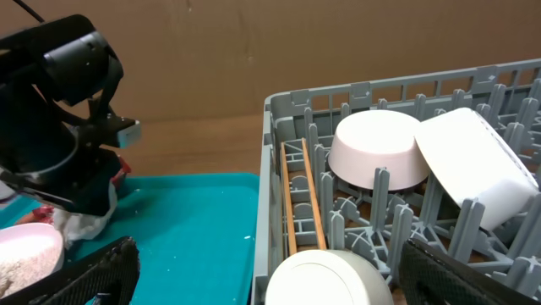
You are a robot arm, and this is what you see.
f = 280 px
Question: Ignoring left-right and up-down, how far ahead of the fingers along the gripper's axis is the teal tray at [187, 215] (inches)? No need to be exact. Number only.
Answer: 9

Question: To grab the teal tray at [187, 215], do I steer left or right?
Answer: left

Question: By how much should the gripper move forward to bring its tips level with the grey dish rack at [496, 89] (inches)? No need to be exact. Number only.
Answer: 12

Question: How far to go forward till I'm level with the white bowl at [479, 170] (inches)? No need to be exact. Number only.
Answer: 5

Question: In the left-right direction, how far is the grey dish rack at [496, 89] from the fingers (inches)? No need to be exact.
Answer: 13 to the right

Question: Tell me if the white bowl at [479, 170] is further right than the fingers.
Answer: Yes.

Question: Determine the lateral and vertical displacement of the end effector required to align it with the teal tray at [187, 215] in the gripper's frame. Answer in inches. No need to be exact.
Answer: 4 to the left, 6 down

